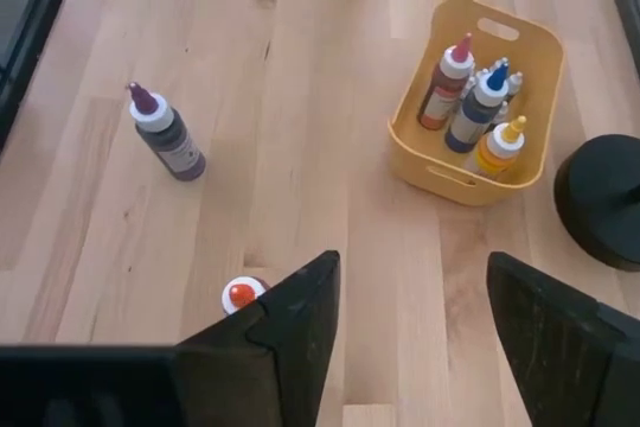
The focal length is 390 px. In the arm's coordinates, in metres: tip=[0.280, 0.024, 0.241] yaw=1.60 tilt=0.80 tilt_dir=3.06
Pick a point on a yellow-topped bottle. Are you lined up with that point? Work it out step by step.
Yellow-topped bottle: at (492, 158)
Going straight down, the gripper lands at: (355, 354)
Error right in the picture ≈ 0.110 m
Error up in the picture ≈ 0.154 m
Picture right, in the arm's axes = (cos(yaw), sin(yaw)) = (cos(1.60), sin(1.60)) = (-0.029, 1.000)
Picture up, in the arm's axes = (-sin(yaw), cos(yaw)) = (-1.000, -0.029)
Move = error right · picture right + error up · picture up = 0.110 · (-0.029, 1.000) + 0.154 · (-1.000, -0.029) = (-0.157, 0.106) m
Goal = tip + move = (0.280, 0.024) + (-0.157, 0.106) = (0.123, 0.130) m
Length of the move = √((-0.157)² + 0.106²) = 0.189 m
Lined up (within 0.02 m)? 0.189 ≥ 0.02, so no
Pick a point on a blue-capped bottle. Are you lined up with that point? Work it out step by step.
Blue-capped bottle: at (481, 104)
Going straight down, the gripper lands at: (355, 354)
Error right in the picture ≈ 0.104 m
Error up in the picture ≈ 0.207 m
Picture right, in the arm's axes = (cos(yaw), sin(yaw)) = (cos(1.60), sin(1.60)) = (-0.029, 1.000)
Picture up, in the arm's axes = (-sin(yaw), cos(yaw)) = (-1.000, -0.029)
Move = error right · picture right + error up · picture up = 0.104 · (-0.029, 1.000) + 0.207 · (-1.000, -0.029) = (-0.210, 0.098) m
Goal = tip + move = (0.280, 0.024) + (-0.210, 0.098) = (0.070, 0.122) m
Length of the move = √((-0.210)² + 0.098²) = 0.232 m
Lined up (within 0.02 m)? 0.232 ≥ 0.02, so no
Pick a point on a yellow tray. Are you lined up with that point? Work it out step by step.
Yellow tray: at (427, 164)
Going straight down, the gripper lands at: (355, 354)
Error right in the picture ≈ 0.054 m
Error up in the picture ≈ 0.152 m
Picture right, in the arm's axes = (cos(yaw), sin(yaw)) = (cos(1.60), sin(1.60)) = (-0.029, 1.000)
Picture up, in the arm's axes = (-sin(yaw), cos(yaw)) = (-1.000, -0.029)
Move = error right · picture right + error up · picture up = 0.054 · (-0.029, 1.000) + 0.152 · (-1.000, -0.029) = (-0.154, 0.050) m
Goal = tip + move = (0.280, 0.024) + (-0.154, 0.050) = (0.126, 0.074) m
Length of the move = √((-0.154)² + 0.050²) = 0.162 m
Lined up (within 0.02 m)? 0.162 ≥ 0.02, so no
